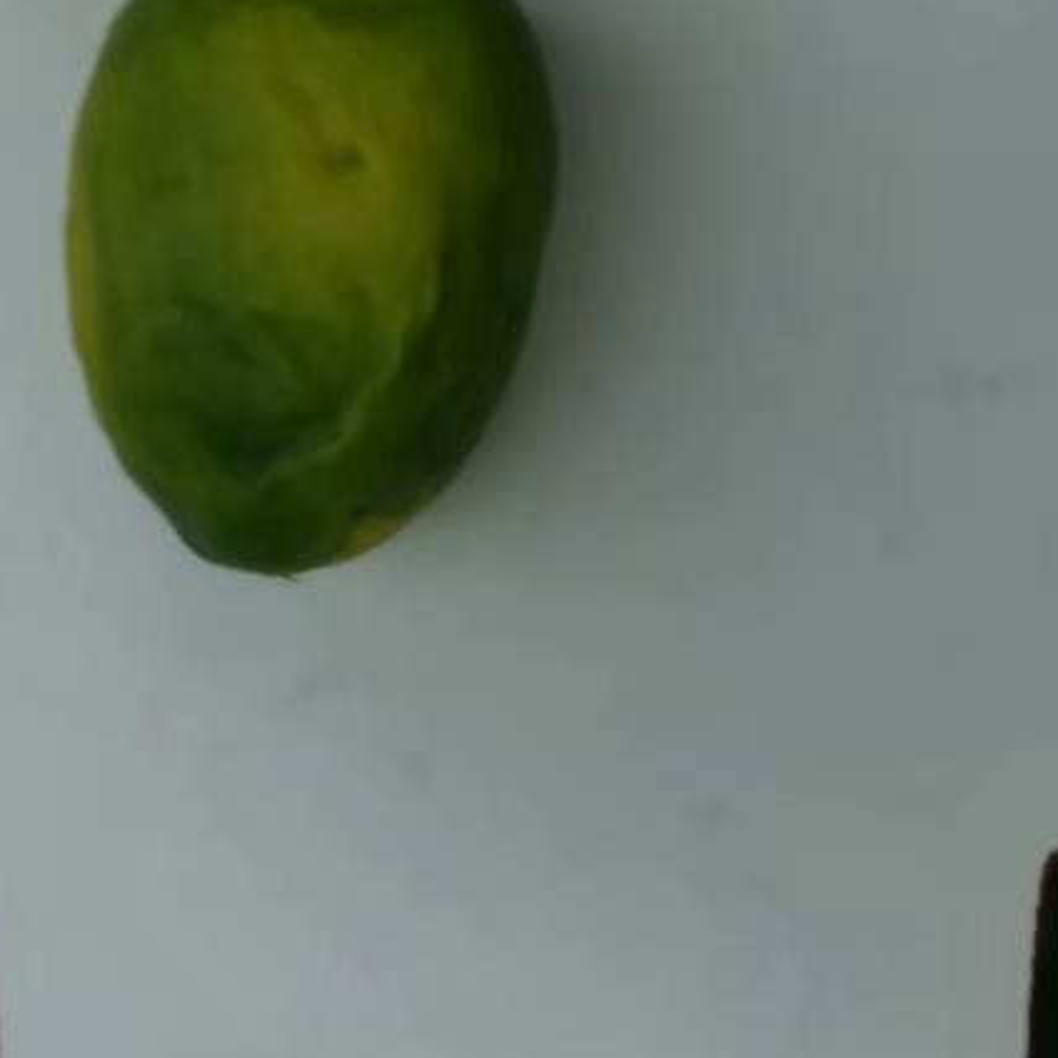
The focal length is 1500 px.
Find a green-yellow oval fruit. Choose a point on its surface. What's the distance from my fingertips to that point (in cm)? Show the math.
Where the fingertips would meet: pixel (514, 950), depth: about 12.0 cm
Green-yellow oval fruit: pixel (315, 183), depth: about 16.8 cm
Ahead = object depth - fingertip depth = 16.8 - 12.0 = 4.8 cm
Right of the fingertips: about -2.0 cm
Down from the fingertips: about -7.3 cm
Distance = sqrt(ahead^2 + right^2 + down^2) = sqrt(4.8^2 + (-2.0)^2 + (-7.3)^2) = 9.0 cm
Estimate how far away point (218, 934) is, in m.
0.234
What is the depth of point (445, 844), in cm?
23.4
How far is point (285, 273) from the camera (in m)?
0.169
